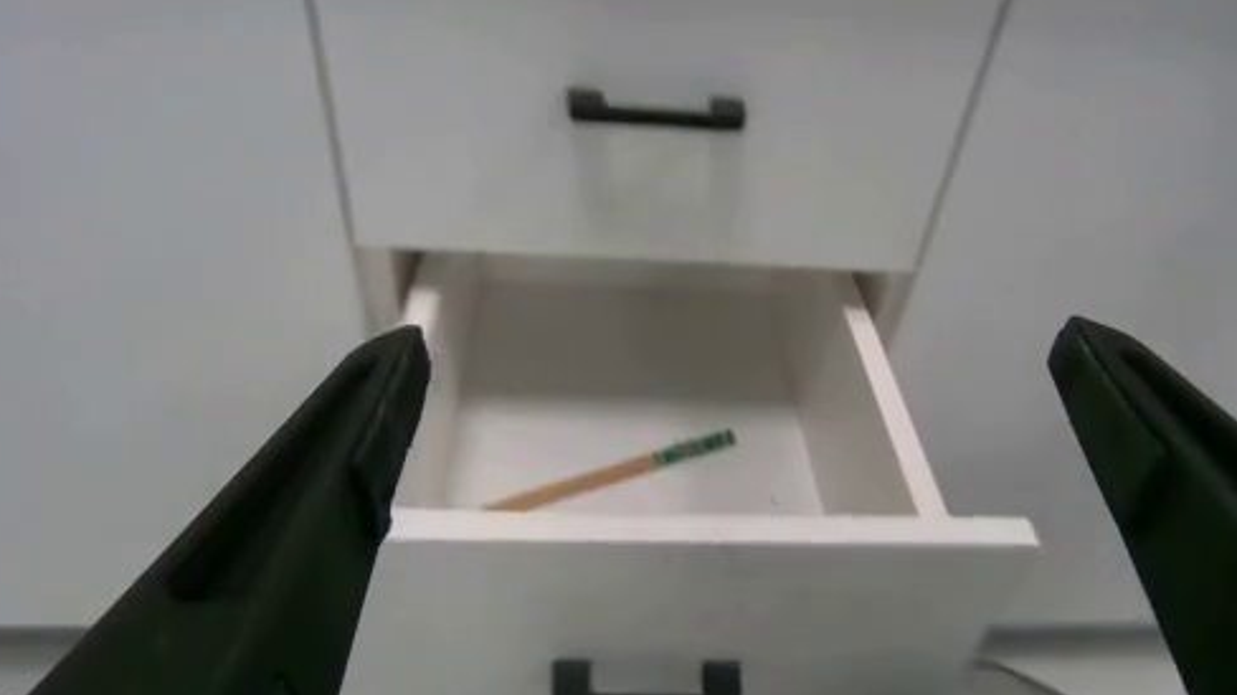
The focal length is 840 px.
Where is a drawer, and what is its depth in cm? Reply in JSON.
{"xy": [809, 24], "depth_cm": 45.8}
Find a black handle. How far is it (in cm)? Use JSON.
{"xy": [574, 670], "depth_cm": 44.2}
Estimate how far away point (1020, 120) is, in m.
0.505
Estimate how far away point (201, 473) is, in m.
0.637
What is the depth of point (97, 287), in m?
0.525
